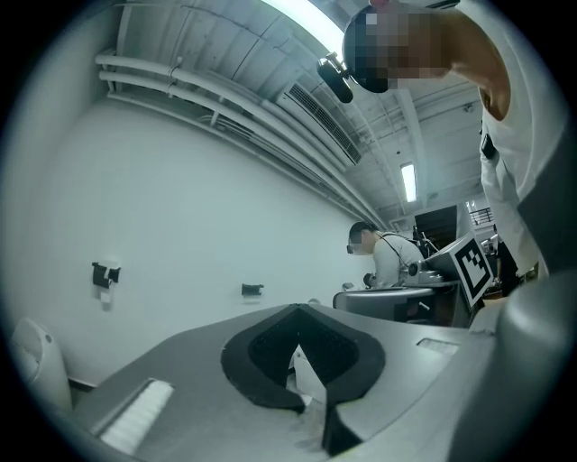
### If I'm looking through this camera, how far away is the spot at [381, 156]? [feet] Roughly is fine.
6 feet

### Is the spot at [352, 182] farther from the camera than the spot at [282, 265], or is it the other way around?
the spot at [352, 182]

### The spot at [368, 124] or the spot at [403, 192], which one's closer?
the spot at [368, 124]

### Out of the spot at [367, 186] and the spot at [233, 272], which is closer in?
the spot at [233, 272]

